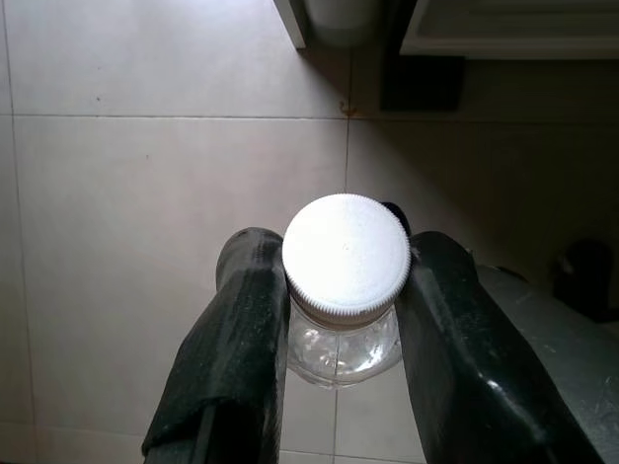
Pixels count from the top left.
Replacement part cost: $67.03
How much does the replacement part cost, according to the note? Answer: The replacement part costs $67.03.
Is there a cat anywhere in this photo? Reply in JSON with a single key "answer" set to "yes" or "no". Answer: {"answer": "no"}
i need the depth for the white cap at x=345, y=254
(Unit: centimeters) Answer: 8.4
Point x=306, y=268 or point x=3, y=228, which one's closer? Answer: point x=306, y=268
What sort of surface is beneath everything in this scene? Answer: It is a floor of large, pale tiles with thin grout lines.
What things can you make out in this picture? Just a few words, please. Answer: Capped clear container, dark gripper fingers, tiled floor
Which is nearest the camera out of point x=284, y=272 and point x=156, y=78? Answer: point x=284, y=272
